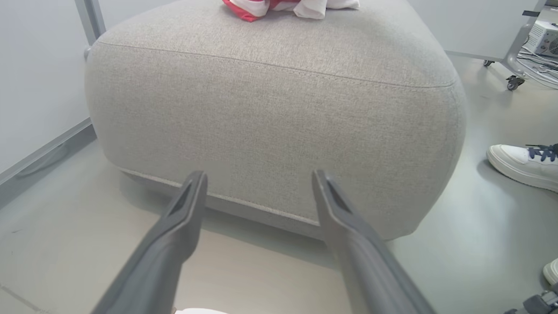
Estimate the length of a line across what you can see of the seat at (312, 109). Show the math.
True span: about 49.6 cm
Edge pixels: (88, 109), (465, 109)
Span in pixels = 465 - 88 = 377 px
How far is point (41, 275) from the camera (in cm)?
39.7
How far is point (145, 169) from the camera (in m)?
0.423
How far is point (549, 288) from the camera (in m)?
0.403
